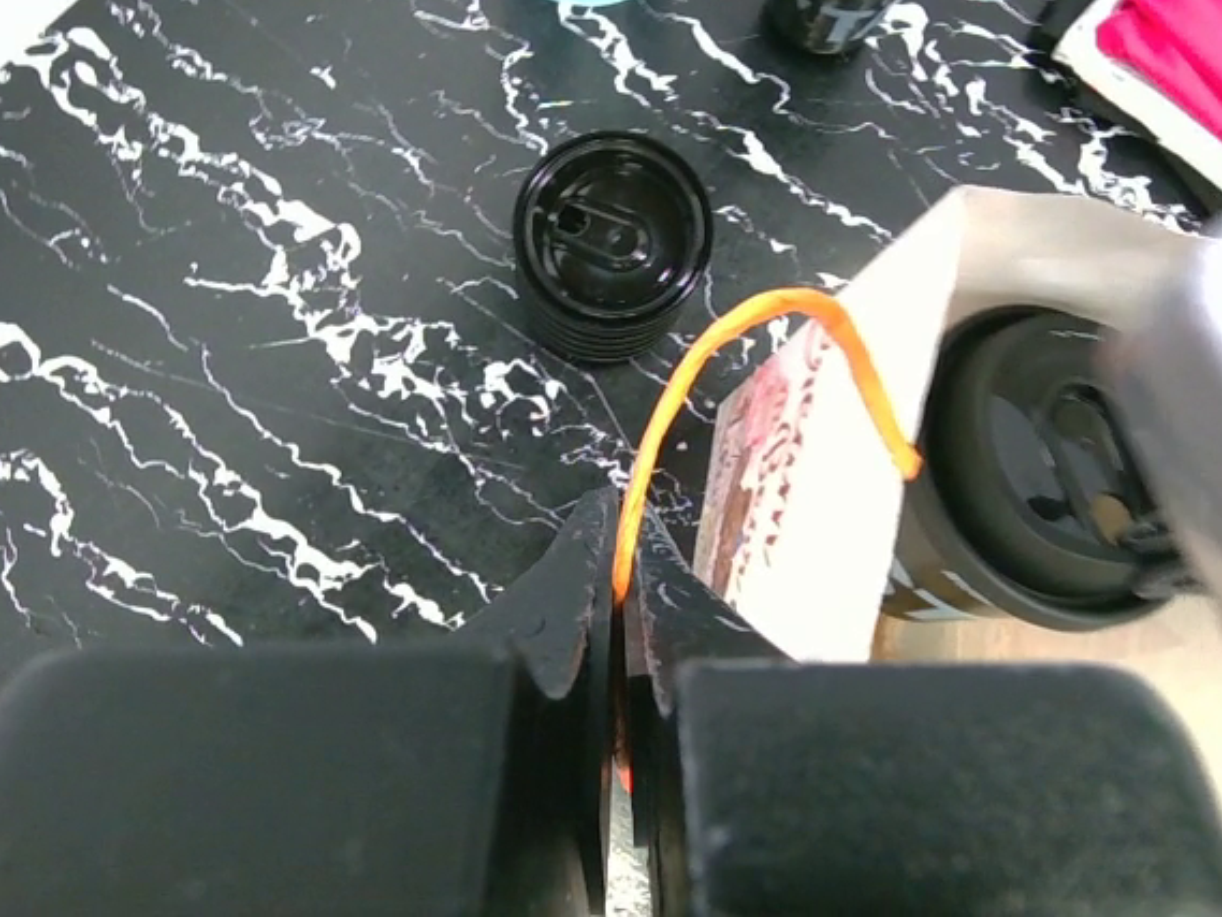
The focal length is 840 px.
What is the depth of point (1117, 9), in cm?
47.0
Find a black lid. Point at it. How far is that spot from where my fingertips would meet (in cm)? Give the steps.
Where the fingertips would meet: pixel (625, 518), depth ≈ 14.9 cm
Black lid: pixel (613, 213), depth ≈ 38.8 cm
Ahead = object depth - fingertip depth = 38.8 - 14.9 = 23.9 cm
Right of the fingertips ≈ -0.9 cm
Down from the fingertips ≈ -11.0 cm
Distance = √(ahead² + right² + down²) = √(23.9² + (-0.9)² + (-11.0)²) = 26.3 cm
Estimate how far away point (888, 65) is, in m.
0.48
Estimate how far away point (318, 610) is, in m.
0.41
